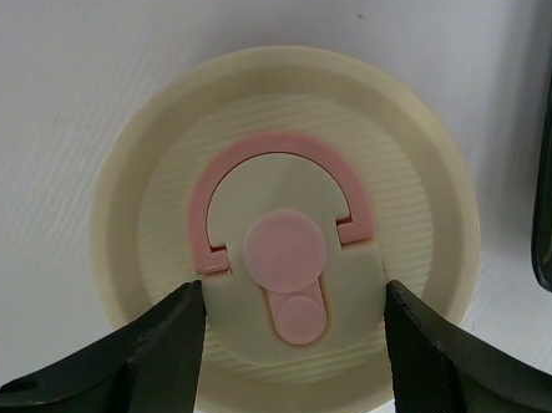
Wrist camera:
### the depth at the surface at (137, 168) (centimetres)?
13.8

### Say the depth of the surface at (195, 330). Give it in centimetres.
13.2

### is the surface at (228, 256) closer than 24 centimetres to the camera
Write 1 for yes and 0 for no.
1

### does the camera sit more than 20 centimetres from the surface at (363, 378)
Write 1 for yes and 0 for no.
0

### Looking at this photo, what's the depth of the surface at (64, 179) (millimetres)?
206

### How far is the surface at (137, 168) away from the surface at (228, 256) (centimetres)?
3.6

